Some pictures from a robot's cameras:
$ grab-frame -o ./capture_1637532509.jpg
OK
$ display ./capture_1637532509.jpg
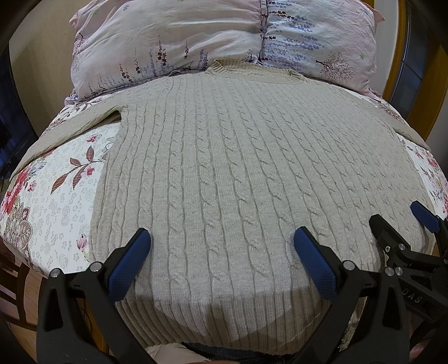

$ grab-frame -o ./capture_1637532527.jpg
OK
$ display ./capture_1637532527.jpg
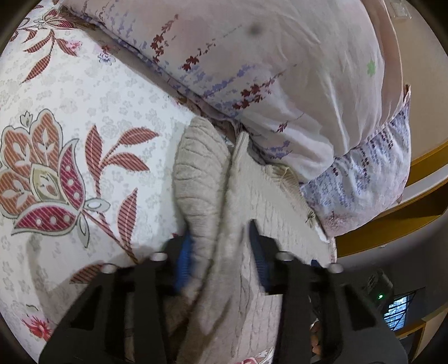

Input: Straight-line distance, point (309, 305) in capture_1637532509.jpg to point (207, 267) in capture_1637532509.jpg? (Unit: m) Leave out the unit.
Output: 0.072
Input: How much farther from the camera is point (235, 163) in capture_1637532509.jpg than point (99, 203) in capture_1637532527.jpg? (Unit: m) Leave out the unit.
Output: 0.068
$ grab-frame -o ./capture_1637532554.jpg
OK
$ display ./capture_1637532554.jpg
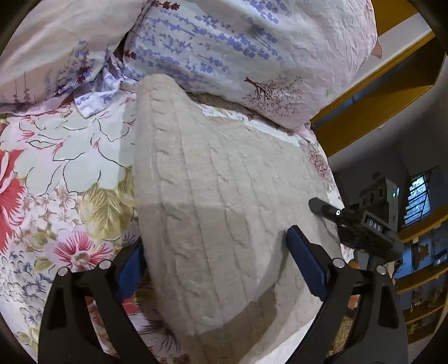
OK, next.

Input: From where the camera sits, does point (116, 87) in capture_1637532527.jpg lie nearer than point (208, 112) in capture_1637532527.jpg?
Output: Yes
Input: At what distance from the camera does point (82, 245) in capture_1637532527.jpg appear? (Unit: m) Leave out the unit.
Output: 0.066
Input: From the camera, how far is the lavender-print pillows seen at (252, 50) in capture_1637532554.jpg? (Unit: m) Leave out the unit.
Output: 0.155
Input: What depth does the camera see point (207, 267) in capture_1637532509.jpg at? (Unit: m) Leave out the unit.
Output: 0.097
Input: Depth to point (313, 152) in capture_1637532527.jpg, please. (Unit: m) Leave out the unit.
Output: 0.220
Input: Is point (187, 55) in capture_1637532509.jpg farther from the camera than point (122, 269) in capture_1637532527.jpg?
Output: Yes
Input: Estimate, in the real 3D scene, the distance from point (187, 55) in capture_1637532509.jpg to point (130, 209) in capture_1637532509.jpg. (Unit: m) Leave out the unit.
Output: 0.360
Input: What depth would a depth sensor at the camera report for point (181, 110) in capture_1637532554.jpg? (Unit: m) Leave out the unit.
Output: 0.115
